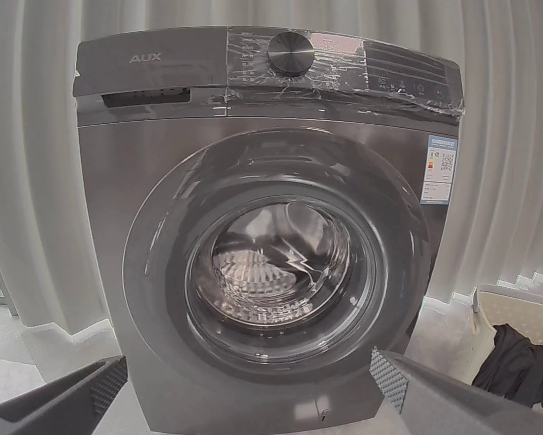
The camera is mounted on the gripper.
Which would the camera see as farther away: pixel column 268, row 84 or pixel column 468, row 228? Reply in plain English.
Pixel column 468, row 228 lies farther out.
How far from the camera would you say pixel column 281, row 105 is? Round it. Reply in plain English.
Depth: 0.32 meters.
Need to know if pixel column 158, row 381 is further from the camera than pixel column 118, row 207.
yep
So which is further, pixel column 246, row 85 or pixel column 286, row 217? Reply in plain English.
My answer is pixel column 286, row 217.
